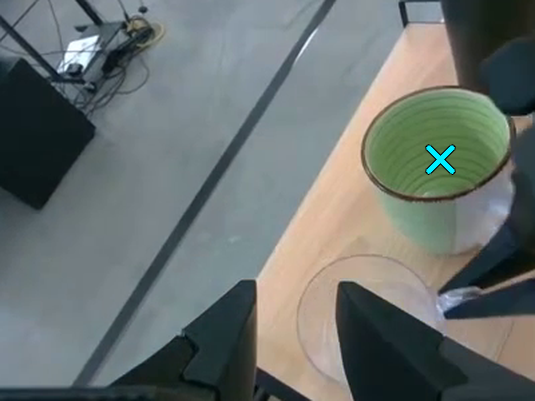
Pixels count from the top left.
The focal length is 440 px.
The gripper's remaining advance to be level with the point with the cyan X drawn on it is 196 millimetres.
